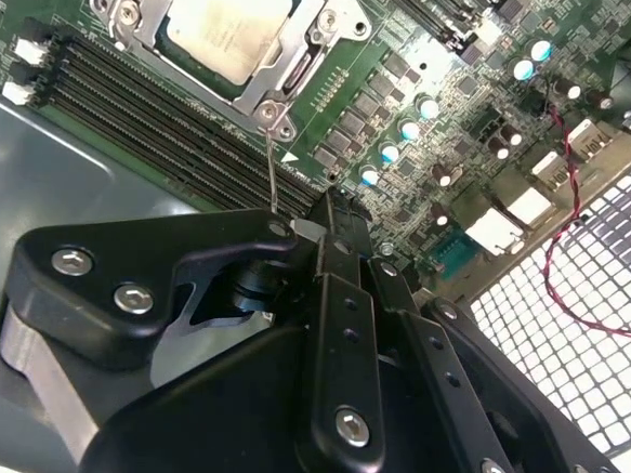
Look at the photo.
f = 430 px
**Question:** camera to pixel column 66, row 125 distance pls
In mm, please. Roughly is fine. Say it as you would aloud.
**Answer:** Two hundred three millimetres

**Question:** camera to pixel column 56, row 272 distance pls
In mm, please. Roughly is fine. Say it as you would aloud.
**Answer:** Sixty-six millimetres

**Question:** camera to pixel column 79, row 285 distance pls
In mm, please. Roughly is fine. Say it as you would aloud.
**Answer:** Sixty-six millimetres

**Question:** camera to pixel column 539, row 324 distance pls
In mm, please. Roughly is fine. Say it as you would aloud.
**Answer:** One hundred seventy-one millimetres

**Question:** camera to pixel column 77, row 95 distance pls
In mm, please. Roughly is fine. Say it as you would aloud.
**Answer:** One hundred ninety-four millimetres

